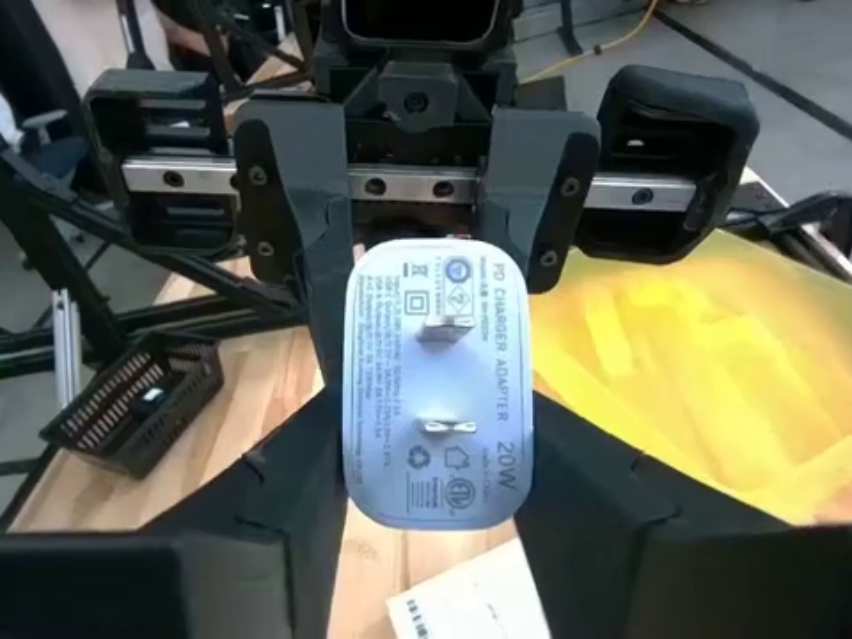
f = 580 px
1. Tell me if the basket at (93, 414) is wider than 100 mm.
yes
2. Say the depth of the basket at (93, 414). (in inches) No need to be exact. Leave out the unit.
22
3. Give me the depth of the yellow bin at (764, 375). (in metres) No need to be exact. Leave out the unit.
0.43
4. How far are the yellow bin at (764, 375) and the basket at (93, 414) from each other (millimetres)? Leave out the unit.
584
